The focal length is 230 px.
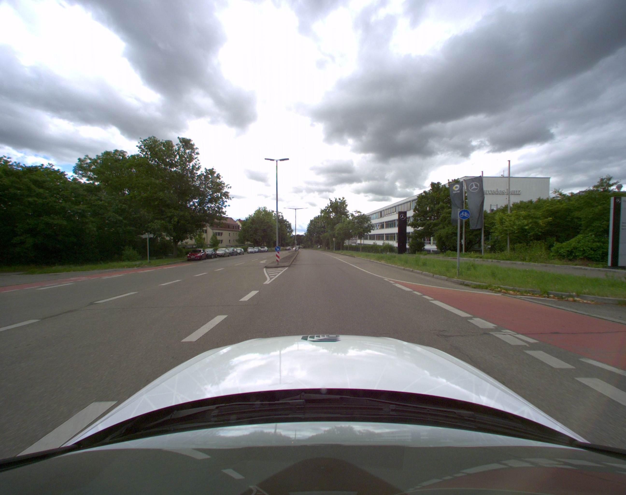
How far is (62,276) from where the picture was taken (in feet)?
50.6

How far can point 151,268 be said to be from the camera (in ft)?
63.2

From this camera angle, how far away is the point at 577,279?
25.9 ft

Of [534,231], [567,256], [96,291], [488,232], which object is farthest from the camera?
[488,232]

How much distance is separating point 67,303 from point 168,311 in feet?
13.0

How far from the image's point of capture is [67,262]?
23.4 m

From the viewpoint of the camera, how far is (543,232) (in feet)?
50.3

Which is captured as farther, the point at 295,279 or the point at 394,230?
the point at 394,230

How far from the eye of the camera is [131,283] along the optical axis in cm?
1074

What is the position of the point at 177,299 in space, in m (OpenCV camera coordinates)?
(-4.37, 1.63, 7.29)

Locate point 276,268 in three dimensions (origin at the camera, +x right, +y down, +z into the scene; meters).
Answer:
(-2.84, 1.56, 16.45)

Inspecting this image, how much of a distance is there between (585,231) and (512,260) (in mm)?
3438

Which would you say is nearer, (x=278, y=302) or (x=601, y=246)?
(x=278, y=302)

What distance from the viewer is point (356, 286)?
896cm

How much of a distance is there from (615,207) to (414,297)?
441 inches

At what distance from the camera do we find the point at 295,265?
1919cm

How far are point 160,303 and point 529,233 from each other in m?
19.6

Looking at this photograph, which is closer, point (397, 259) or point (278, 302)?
point (278, 302)

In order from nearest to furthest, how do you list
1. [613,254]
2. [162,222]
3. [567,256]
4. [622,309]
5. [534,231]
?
[622,309], [613,254], [567,256], [534,231], [162,222]

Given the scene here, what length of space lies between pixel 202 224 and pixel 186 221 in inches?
154

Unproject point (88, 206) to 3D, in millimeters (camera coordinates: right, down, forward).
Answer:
(-23313, -3984, 23909)

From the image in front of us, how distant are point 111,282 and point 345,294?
1148 cm

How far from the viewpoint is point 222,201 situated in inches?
1273
